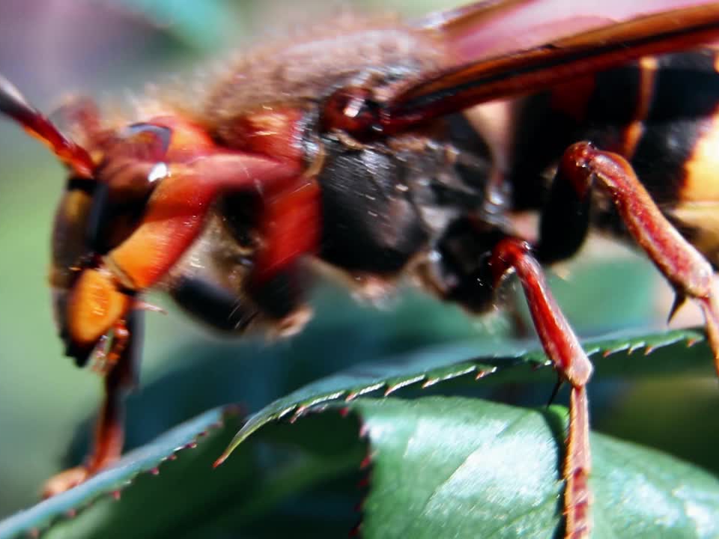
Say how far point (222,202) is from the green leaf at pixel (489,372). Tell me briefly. Roughly 0.3 inches.
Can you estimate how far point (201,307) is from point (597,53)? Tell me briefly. They're about 0.5 inches apart.
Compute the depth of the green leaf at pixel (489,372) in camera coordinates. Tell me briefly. 1.4 inches.
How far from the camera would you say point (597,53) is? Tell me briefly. That's 1.4 inches.
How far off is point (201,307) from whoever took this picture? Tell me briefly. It's about 1.6 inches away.
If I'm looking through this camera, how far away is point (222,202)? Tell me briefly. Point (222,202) sits about 1.5 inches away.
